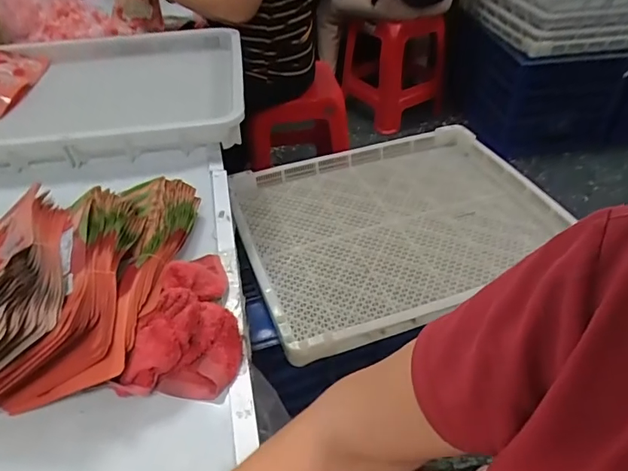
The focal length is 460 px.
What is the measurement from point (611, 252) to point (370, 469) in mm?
241

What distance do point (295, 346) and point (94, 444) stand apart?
0.333 metres

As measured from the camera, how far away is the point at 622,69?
179.4 cm

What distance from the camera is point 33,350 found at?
1.522 feet

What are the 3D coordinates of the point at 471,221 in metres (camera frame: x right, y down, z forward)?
(0.343, -0.030, 1.010)

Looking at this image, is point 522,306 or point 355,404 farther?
point 355,404

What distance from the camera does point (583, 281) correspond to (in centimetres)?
20.5

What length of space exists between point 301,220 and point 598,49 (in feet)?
4.823

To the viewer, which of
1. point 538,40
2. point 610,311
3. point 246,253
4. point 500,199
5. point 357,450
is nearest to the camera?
point 610,311

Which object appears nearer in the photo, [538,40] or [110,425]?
[110,425]

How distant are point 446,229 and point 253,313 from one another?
1.477 ft

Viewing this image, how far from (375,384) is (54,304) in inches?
13.81

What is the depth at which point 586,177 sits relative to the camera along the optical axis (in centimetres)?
184.7

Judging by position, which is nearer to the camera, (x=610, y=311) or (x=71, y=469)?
(x=610, y=311)

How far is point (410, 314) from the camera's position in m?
0.801

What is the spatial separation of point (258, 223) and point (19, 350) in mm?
597

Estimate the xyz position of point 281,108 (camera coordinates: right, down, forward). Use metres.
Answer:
(-0.098, -0.381, 1.397)

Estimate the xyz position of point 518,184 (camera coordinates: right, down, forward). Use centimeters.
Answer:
(46.8, -11.6, 106.3)

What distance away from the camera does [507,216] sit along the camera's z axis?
1.015m

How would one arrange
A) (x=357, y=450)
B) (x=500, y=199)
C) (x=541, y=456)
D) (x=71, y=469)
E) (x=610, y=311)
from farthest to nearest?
(x=500, y=199) → (x=71, y=469) → (x=357, y=450) → (x=541, y=456) → (x=610, y=311)

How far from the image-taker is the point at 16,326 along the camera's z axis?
0.456m

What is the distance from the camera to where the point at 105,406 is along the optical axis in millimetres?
504

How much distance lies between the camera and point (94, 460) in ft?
1.525
